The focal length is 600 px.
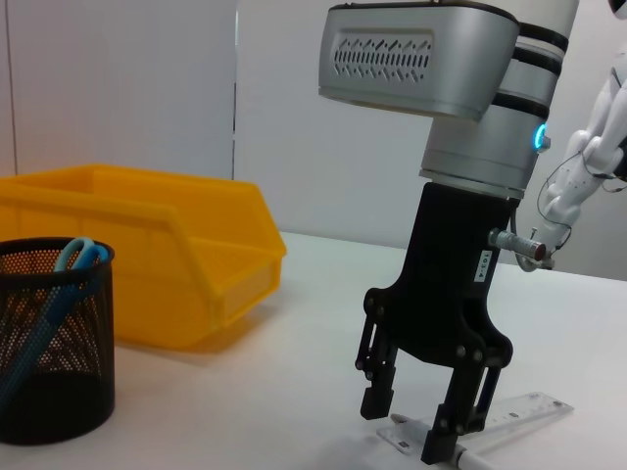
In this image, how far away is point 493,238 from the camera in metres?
0.297

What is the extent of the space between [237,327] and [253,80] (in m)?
0.448

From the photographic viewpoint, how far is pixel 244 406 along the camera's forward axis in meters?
0.403

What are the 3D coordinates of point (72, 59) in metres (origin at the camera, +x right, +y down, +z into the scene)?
(-0.218, -0.166, 0.563)

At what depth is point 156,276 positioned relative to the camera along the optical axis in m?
0.455

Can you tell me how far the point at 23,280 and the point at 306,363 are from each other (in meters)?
0.225

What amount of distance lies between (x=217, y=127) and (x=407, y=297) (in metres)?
0.582

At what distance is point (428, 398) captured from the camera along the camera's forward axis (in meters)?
0.430

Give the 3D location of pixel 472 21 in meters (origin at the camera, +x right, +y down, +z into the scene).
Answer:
(0.067, -0.088, 0.245)

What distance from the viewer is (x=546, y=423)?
408 mm

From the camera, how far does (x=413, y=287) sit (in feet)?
1.052

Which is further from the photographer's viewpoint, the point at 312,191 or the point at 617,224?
the point at 617,224

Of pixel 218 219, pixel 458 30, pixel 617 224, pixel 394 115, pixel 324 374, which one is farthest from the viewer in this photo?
pixel 617 224

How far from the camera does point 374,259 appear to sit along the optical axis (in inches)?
30.19

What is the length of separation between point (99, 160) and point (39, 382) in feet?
1.070

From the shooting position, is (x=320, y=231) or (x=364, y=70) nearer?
(x=364, y=70)

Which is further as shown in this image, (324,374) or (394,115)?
(394,115)

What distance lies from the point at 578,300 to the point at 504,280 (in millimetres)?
84

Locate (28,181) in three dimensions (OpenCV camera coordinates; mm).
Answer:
(-242, -48, 524)

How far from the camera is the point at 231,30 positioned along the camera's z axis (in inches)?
32.80

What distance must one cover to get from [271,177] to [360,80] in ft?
2.012

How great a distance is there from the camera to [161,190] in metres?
0.579

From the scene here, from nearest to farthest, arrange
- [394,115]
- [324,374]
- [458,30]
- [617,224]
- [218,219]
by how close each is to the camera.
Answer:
[458,30] < [324,374] < [218,219] < [394,115] < [617,224]
